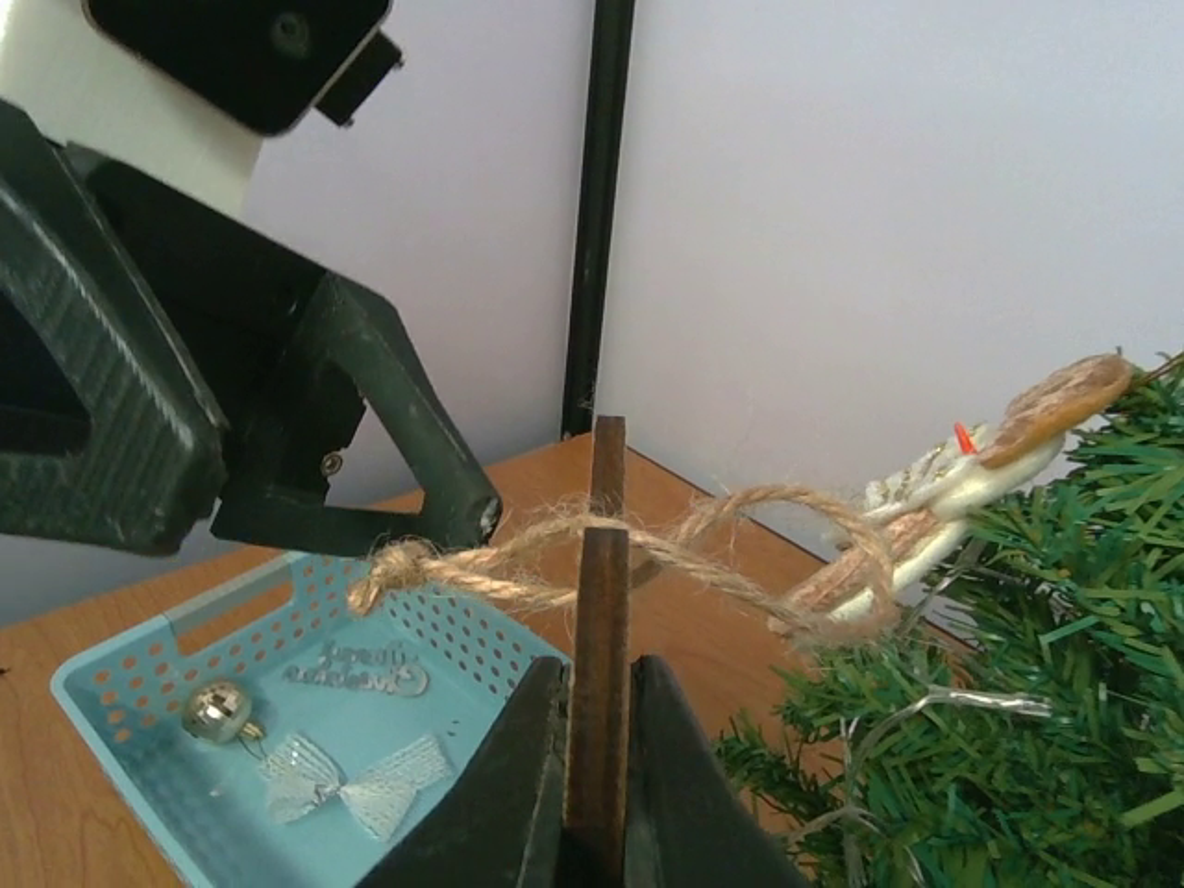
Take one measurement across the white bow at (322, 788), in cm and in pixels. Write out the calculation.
True size ≈ 9.0 cm
Edge pixels: (267, 788), (420, 788)
Size in the image = 420 − 267 = 153 px
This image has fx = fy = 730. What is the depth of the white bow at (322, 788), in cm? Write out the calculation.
Distance from the camera = focal length × true size / size in the image = 730 × 9.0 / 153 = 42.9 cm
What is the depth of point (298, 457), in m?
0.164
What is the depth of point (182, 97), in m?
0.138
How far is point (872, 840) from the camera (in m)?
0.169
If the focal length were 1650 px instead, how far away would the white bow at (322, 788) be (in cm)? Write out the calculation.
Distance from the camera = focal length × true size / size in the image = 1650 × 9.0 / 153 = 97.1 cm
